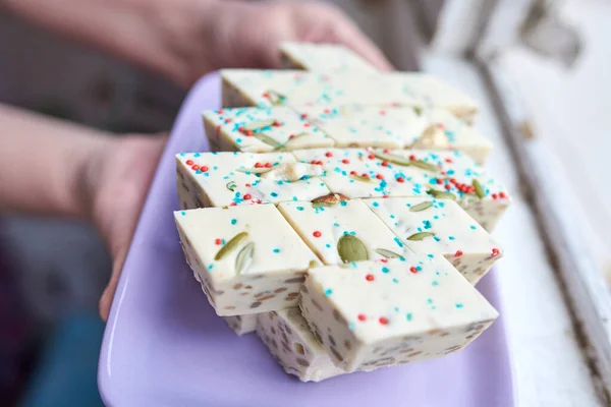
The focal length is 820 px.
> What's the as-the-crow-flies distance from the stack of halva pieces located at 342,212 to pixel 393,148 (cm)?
Just about 5.6 cm.
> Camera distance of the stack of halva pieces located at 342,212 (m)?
Maybe 0.311 m.
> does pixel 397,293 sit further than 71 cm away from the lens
no
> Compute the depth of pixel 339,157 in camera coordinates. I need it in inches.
Around 13.3 in.
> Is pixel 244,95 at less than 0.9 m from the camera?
yes
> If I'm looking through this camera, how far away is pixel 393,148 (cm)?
Roughly 35.4 cm from the viewpoint.
